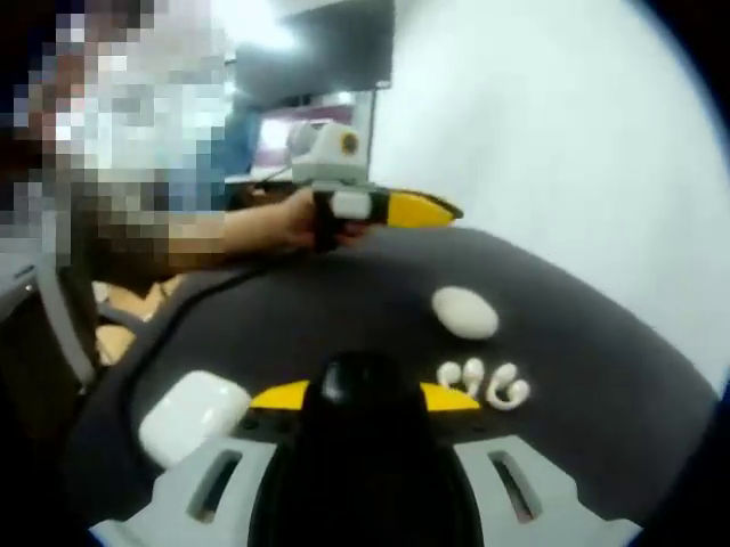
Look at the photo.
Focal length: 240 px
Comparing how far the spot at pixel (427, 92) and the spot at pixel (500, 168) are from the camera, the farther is the spot at pixel (427, 92).
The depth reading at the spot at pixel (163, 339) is 0.132 m.
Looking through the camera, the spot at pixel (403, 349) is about 0.165 m away.
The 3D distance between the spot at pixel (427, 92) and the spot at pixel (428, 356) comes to 1.309 m.
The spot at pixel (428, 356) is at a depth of 0.159 m.
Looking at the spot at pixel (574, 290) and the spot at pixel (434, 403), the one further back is the spot at pixel (574, 290).
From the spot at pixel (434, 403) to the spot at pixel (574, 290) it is 0.415 m.
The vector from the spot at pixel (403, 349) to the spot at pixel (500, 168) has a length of 0.727 m.
